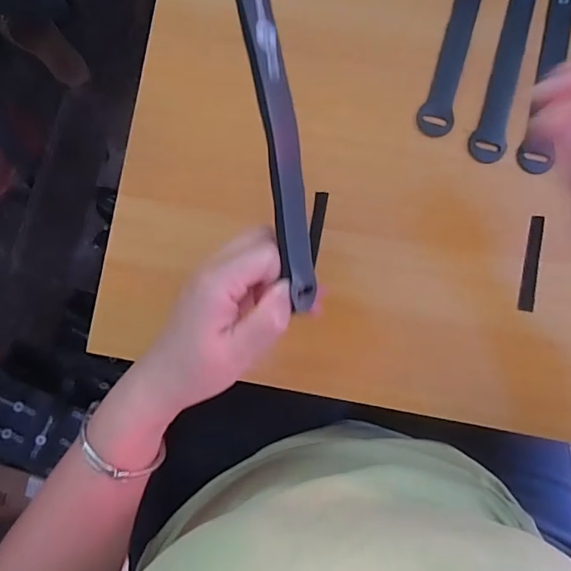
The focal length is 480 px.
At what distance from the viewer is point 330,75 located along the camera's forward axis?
375mm

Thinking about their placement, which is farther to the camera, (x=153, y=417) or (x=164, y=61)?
(x=164, y=61)

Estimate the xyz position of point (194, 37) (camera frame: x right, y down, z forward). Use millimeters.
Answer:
(-74, -203, 369)

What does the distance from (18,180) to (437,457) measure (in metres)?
0.771

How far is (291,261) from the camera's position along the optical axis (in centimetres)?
27.0

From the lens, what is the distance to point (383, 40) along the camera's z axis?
1.207 ft

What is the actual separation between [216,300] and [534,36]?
322 mm

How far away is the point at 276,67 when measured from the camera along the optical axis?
0.862 ft

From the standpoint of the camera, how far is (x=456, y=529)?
0.239 m

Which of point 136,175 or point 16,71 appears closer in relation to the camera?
point 136,175

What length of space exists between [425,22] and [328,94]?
9.5cm

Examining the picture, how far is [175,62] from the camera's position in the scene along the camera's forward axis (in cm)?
36.8

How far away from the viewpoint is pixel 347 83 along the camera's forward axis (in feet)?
1.226

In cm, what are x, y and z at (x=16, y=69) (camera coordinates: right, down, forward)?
(-55.2, -44.3, 93.4)

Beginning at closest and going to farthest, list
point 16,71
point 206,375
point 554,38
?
point 206,375 < point 554,38 < point 16,71

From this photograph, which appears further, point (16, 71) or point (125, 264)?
point (16, 71)

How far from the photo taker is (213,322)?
26.4cm

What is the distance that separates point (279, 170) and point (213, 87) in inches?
6.36

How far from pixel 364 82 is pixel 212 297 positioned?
0.227 m

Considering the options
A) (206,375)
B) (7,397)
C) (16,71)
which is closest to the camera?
(206,375)

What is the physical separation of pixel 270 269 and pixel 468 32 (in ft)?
0.852

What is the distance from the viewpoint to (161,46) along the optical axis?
365mm

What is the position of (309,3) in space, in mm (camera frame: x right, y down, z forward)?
(20, -233, 371)
